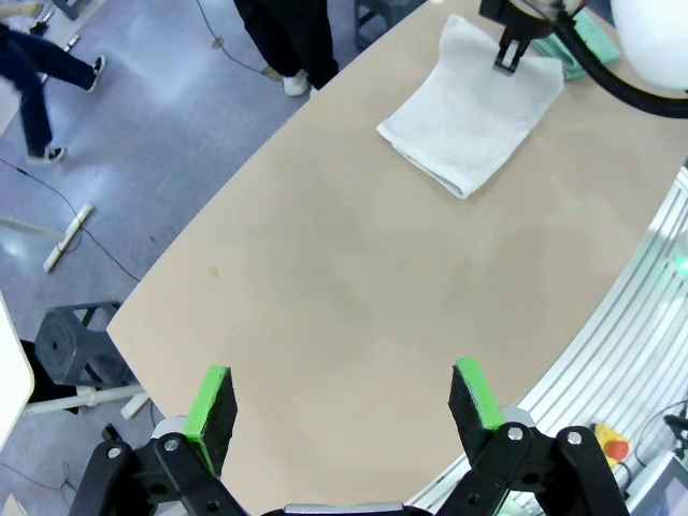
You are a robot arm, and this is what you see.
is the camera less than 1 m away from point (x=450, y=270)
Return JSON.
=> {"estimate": true}
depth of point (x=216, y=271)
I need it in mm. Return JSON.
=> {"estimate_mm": 645}
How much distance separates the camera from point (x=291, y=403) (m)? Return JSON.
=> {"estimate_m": 0.590}
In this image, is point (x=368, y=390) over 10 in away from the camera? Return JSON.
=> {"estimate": true}
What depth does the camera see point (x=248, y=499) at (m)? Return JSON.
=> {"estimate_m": 0.576}
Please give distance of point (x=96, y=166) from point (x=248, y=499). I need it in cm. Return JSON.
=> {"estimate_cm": 200.6}
